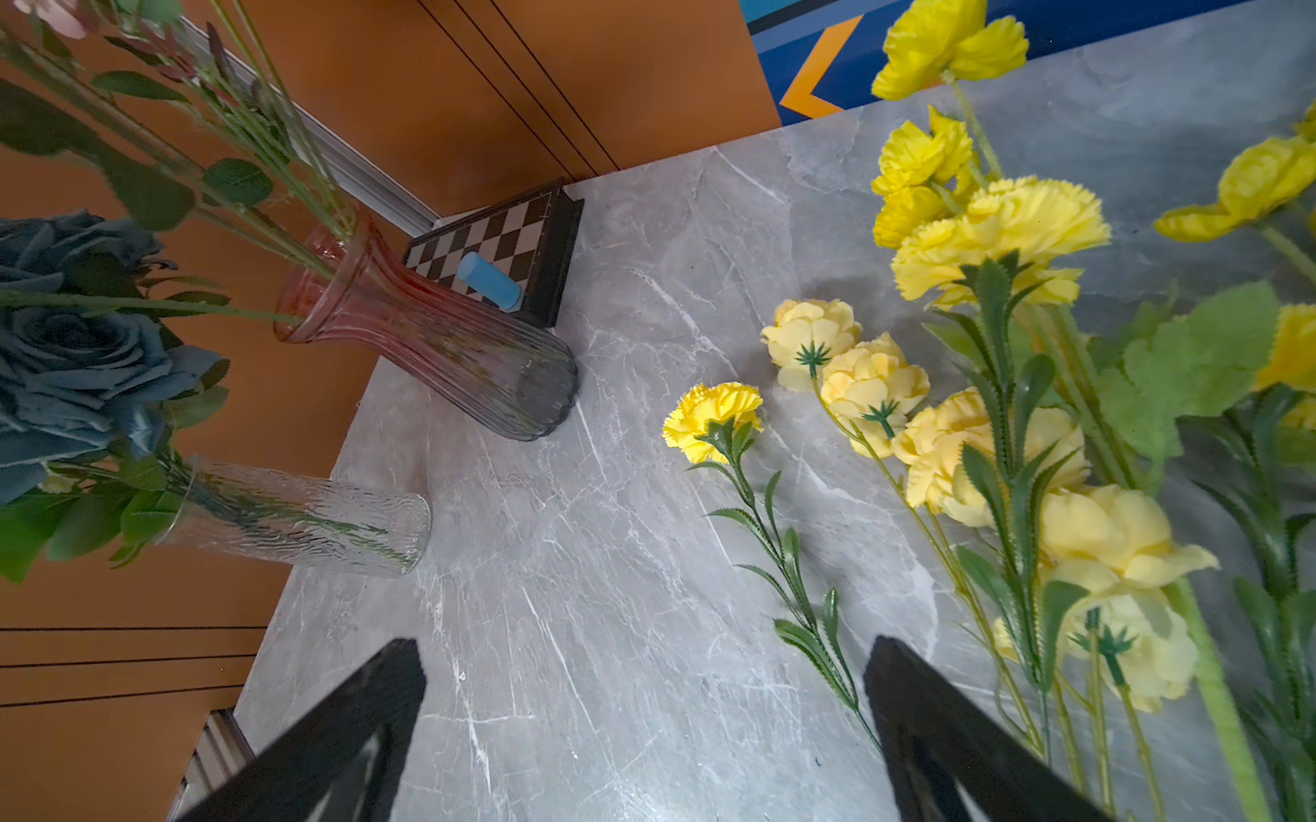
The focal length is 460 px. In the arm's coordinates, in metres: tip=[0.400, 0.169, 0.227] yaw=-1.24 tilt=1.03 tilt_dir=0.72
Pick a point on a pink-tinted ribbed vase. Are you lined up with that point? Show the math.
Pink-tinted ribbed vase: at (427, 342)
Going straight down, the gripper lands at: (843, 653)
Error right in the image ≈ -0.231 m
Error up in the image ≈ 0.187 m
Image right, in the arm's axes = (cos(yaw), sin(yaw)) = (cos(-1.24), sin(-1.24)) = (0.325, -0.946)
Image up, in the arm's axes = (-sin(yaw), cos(yaw)) = (0.946, 0.325)
Move = error right · image right + error up · image up = -0.231 · (0.325, -0.946) + 0.187 · (0.946, 0.325) = (0.102, 0.279) m
Target = tip + move = (0.400, 0.169) + (0.102, 0.279) = (0.502, 0.448) m
Length of the move = √(0.102² + 0.279²) = 0.297 m
Lined up (within 0.02 m)? 0.297 ≥ 0.02, so no
